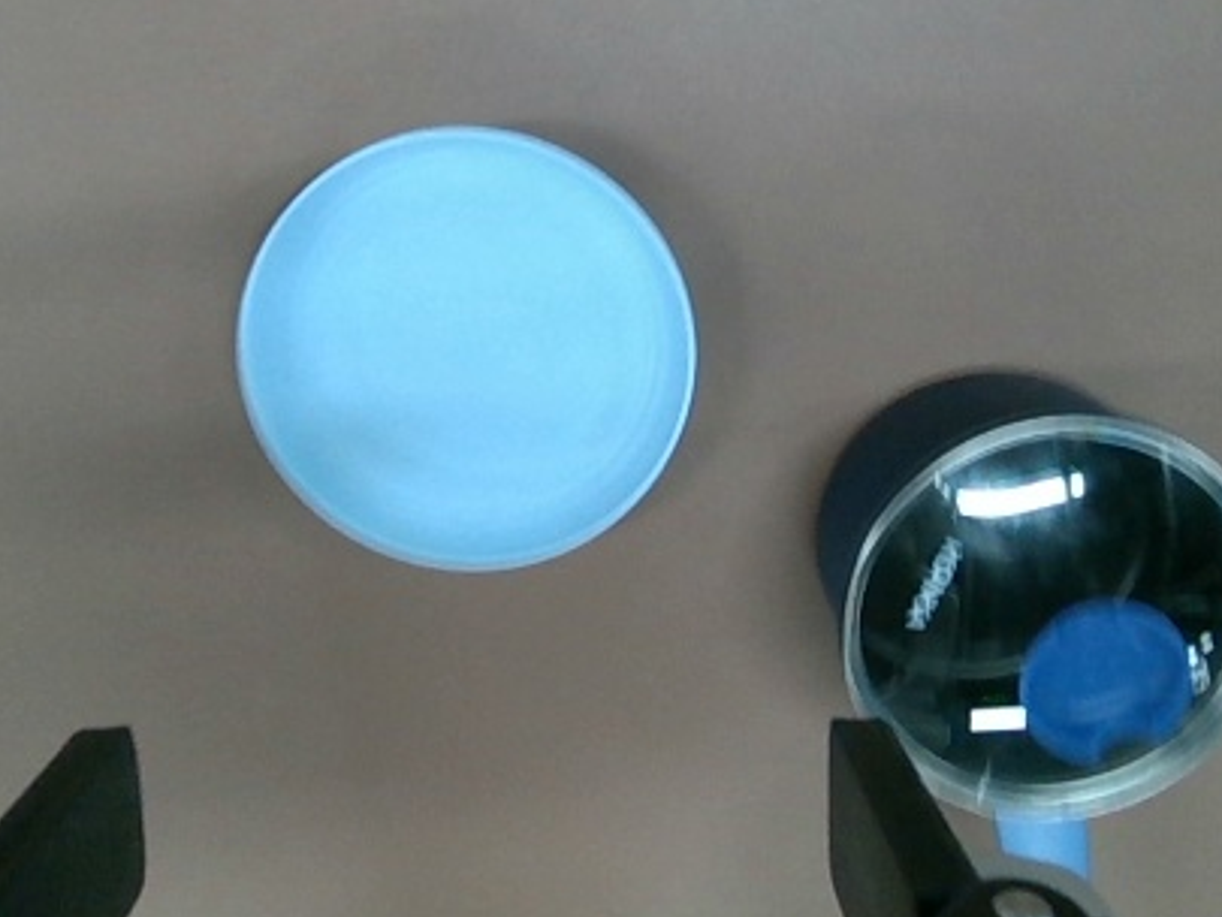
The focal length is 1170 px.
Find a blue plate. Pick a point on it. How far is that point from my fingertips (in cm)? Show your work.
Where the fingertips would meet: pixel (485, 743), depth ~ 16.4 cm
Blue plate: pixel (466, 312), depth ~ 52.8 cm
Forward = object depth - fingertip depth = 52.8 - 16.4 = 36.4 cm
Right of the fingertips ~ -3.3 cm
Down from the fingertips ~ -6.3 cm
Total distance = sqrt(forward**2 + right**2 + down**2) = sqrt(36.4**2 + (-3.3)**2 + (-6.3)**2) = 37.1 cm
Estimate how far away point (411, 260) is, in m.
0.52
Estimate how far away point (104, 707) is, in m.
0.57
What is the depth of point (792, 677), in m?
0.56
